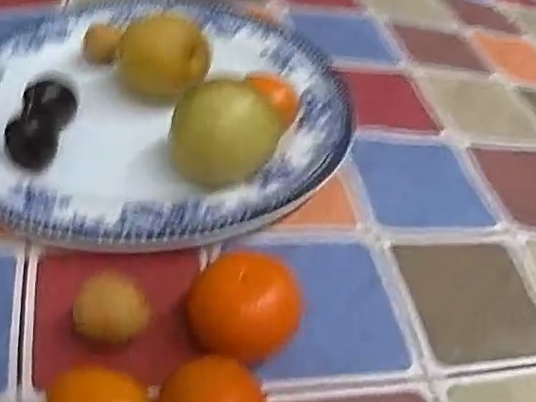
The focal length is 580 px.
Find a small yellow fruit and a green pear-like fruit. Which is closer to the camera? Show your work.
Small yellow fruit: pixel (109, 311), depth ~ 19.6 cm
Green pear-like fruit: pixel (224, 128), depth ~ 23.5 cm
Comparison: 19.6 < 23.5
Closer: small yellow fruit
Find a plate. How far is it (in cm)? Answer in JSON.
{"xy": [114, 192], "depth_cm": 25.2}
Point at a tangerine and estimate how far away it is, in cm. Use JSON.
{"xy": [88, 397], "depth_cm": 16.8}
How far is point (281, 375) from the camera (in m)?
0.214
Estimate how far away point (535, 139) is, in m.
0.345
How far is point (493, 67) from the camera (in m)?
0.397
